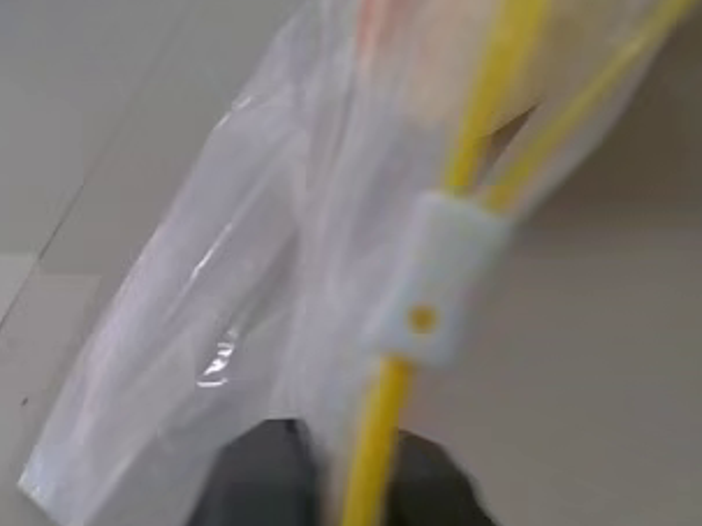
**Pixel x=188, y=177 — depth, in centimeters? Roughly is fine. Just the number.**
23

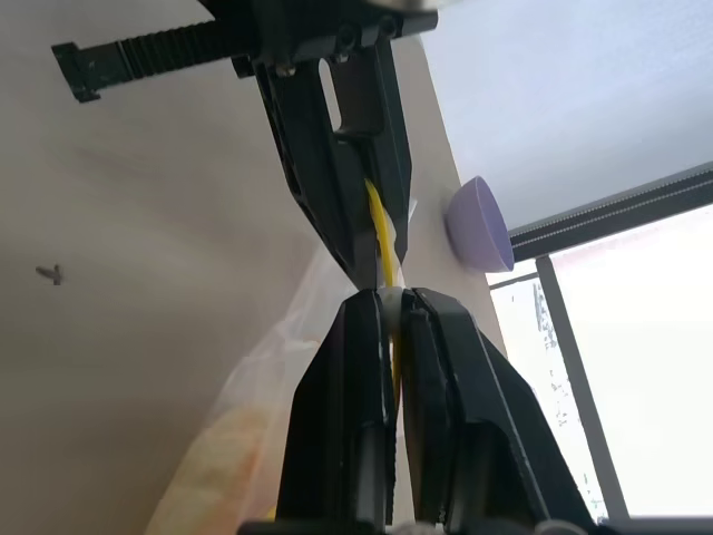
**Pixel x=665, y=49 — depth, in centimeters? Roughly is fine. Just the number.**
74

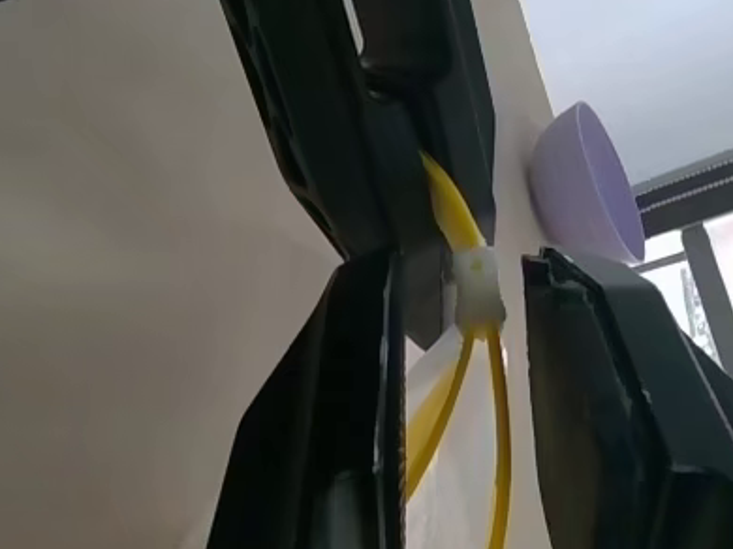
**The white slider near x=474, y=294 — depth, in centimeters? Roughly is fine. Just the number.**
11

